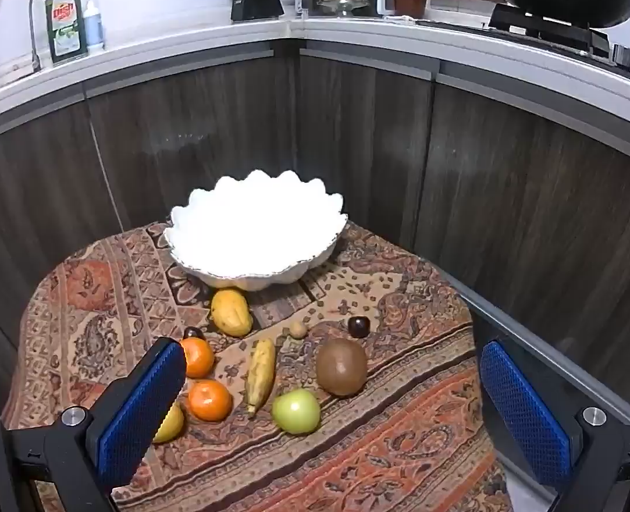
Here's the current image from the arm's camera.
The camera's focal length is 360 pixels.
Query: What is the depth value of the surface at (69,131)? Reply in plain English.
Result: 517 mm.
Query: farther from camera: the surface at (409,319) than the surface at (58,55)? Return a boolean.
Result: False
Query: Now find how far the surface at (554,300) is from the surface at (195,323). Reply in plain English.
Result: roughly 500 mm
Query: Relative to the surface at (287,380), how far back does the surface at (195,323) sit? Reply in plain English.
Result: It's 69 mm deeper.
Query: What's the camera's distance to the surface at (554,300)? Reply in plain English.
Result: Roughly 420 mm.
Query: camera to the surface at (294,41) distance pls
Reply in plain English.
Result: The depth is 669 mm.
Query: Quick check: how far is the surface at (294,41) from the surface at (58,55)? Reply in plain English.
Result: I get 699 mm.
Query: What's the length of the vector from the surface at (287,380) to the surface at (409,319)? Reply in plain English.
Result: It's about 179 mm.
